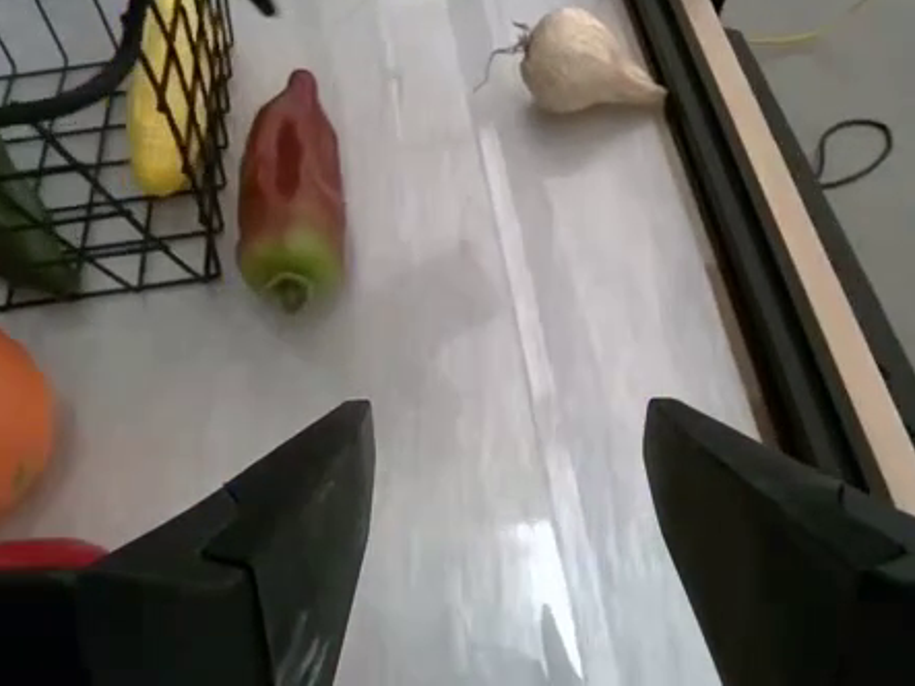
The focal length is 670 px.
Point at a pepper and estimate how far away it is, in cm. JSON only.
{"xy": [290, 178], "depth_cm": 26.8}
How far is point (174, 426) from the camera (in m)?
0.254
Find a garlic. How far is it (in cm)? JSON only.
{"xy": [579, 69], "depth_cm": 29.7}
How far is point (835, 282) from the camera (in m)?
0.262
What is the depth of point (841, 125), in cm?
146.2
